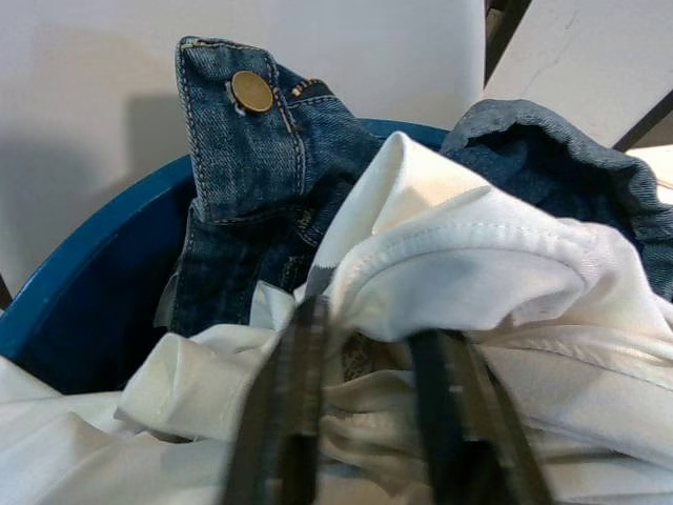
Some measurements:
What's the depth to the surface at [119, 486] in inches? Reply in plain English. Somewhere near 3.7 inches.
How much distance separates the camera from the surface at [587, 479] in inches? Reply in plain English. Roughly 3.6 inches.
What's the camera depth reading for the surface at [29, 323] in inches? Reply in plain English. I'd estimate 5.7 inches.
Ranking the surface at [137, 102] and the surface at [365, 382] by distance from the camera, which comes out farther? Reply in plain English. The surface at [137, 102] is the more distant one.
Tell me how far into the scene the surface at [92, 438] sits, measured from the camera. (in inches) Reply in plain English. I'd estimate 4.1 inches.
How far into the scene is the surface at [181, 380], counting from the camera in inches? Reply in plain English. The camera is 4.0 inches from the surface at [181, 380].
